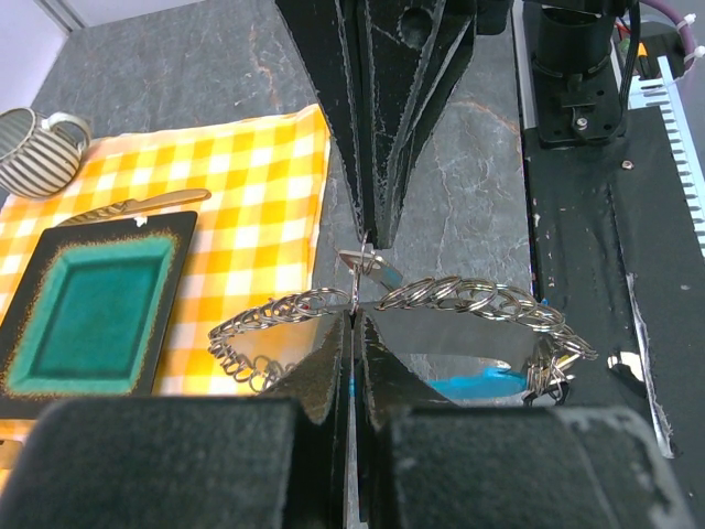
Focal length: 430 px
### Give me the depth of pixel (535, 432).
a) 0.4 centimetres b) 3.2 centimetres c) 1.6 centimetres d) 0.8 centimetres
b

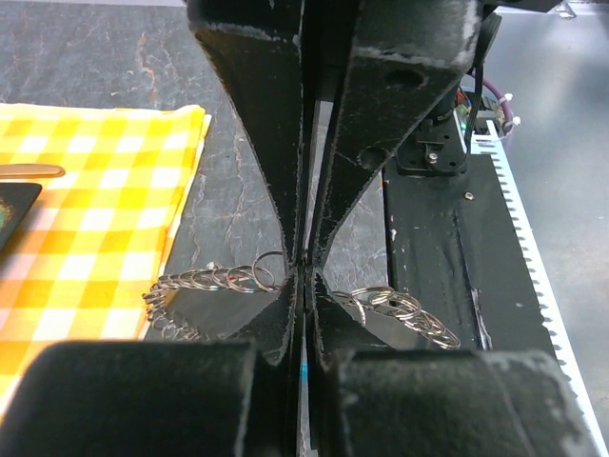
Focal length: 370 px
### Give me the depth of pixel (530, 260).
a) 53.5 centimetres b) 31.9 centimetres
b

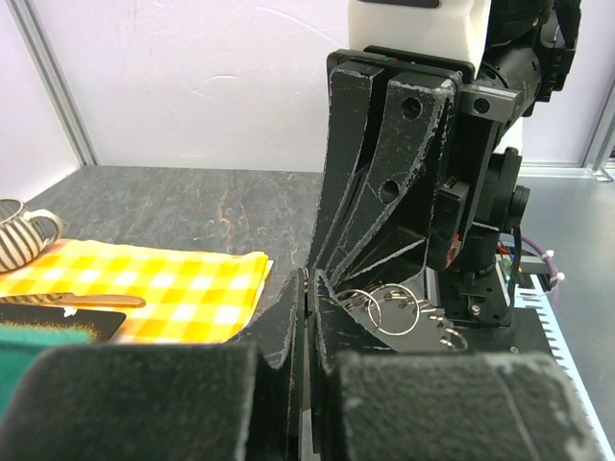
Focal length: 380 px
### Give me the depth of pixel (98, 175).
a) 22.0 centimetres b) 141.4 centimetres c) 40.9 centimetres d) 76.1 centimetres
d

